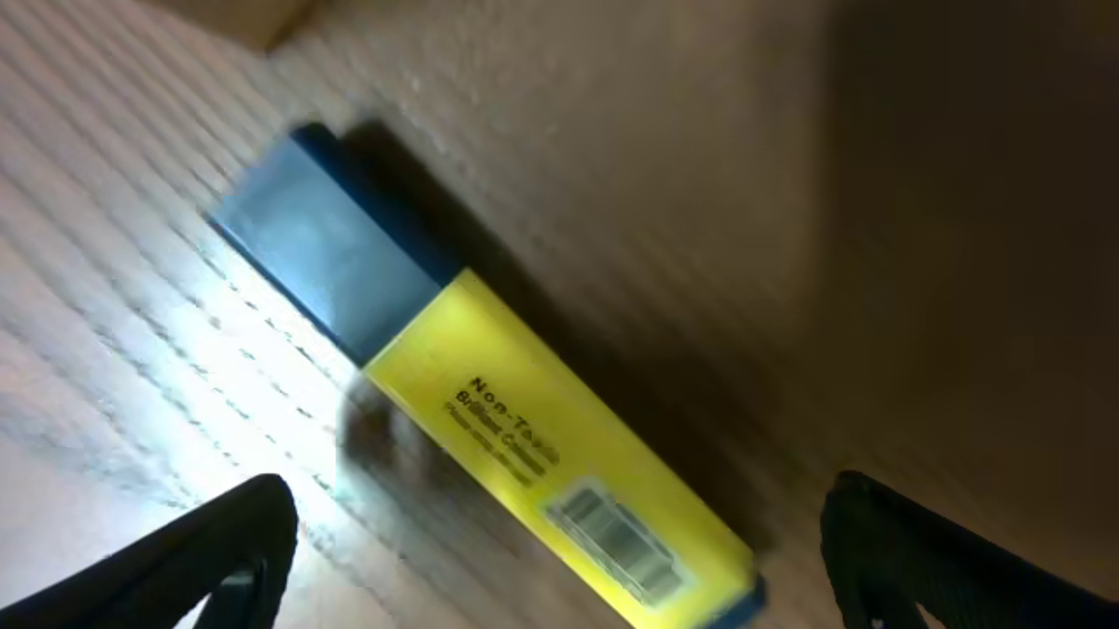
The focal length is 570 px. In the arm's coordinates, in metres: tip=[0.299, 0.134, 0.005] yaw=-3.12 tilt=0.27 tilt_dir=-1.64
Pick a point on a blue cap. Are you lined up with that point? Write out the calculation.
Blue cap: at (340, 241)
Going straight down, the gripper lands at: (552, 513)
Gap right in the image: about -0.033 m
Gap up in the image: about 0.046 m
Image right, in the arm's axes = (cos(yaw), sin(yaw)) = (cos(-3.12), sin(-3.12)) = (-1.000, -0.022)
Image up, in the arm's axes = (-sin(yaw), cos(yaw)) = (0.022, -1.000)
Move = gap right * image right + gap up * image up = -0.033 * (-1.000, -0.022) + 0.046 * (0.022, -1.000) = (0.034, -0.045) m
Target = tip + move = (0.299, 0.134) + (0.034, -0.045) = (0.333, 0.089) m
Length of the move = sqrt(0.034^2 + (-0.045)^2) = 0.056 m
Lined up (within 0.02 m)? 0.056 >= 0.02, so no
